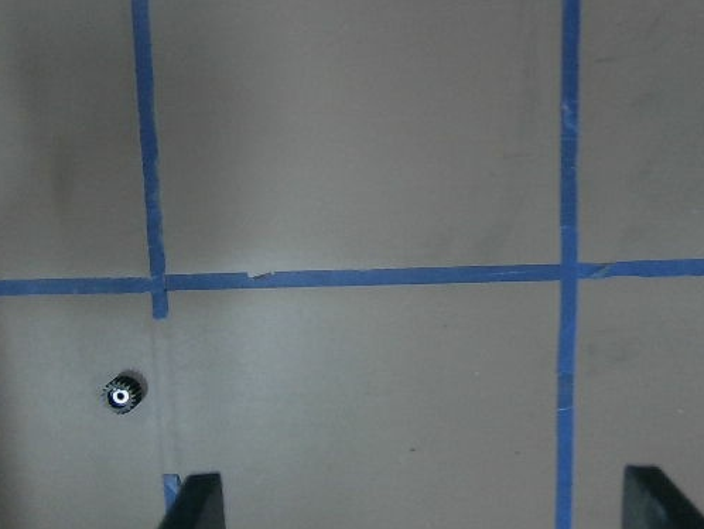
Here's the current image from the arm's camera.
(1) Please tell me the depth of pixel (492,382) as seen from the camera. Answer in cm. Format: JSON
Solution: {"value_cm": 40.0}
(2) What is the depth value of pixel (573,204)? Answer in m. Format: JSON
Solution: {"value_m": 0.378}
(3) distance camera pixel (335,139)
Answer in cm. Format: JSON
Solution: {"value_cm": 38.1}
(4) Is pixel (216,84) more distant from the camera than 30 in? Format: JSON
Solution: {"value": false}
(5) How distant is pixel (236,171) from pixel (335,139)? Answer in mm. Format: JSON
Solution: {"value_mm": 62}
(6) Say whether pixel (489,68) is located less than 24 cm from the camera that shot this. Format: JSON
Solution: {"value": false}
